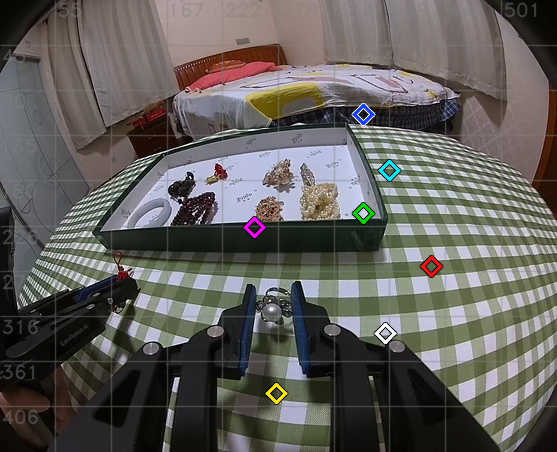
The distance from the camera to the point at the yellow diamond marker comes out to 9.9 cm.
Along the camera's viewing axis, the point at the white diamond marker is 10.9 cm out.
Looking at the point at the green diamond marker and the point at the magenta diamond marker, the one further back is the point at the green diamond marker.
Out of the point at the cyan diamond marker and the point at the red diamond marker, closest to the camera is the point at the red diamond marker.
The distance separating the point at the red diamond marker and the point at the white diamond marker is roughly 6.8 cm.
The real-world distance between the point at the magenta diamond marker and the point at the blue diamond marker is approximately 66.6 cm.
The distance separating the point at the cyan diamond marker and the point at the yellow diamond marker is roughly 25.5 cm.
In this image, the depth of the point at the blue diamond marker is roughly 57.4 cm.
